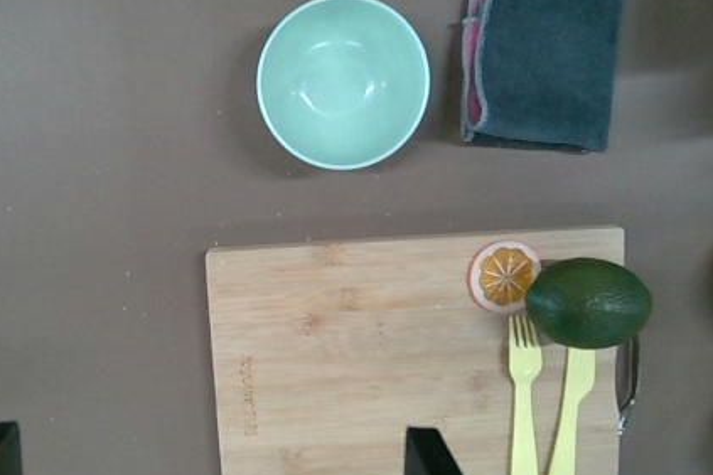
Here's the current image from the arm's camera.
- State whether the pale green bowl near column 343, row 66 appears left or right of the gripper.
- Pretty sure it's right.
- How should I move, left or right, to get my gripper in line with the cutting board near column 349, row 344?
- Pretty sure it's right.
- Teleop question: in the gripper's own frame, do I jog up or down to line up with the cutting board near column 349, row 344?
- In the gripper's own frame, pointing straight at the cutting board near column 349, row 344 requires the gripper to move down.
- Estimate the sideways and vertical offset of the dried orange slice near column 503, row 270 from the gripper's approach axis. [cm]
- To center the dried orange slice near column 503, row 270 on the tool axis, the gripper moves 20.1 centimeters to the right and 3.1 centimeters down.
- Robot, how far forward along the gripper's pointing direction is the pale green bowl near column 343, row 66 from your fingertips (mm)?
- The pale green bowl near column 343, row 66 is 341 millimeters ahead.
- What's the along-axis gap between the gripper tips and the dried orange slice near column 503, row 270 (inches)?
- Roughly 13.3 inches.
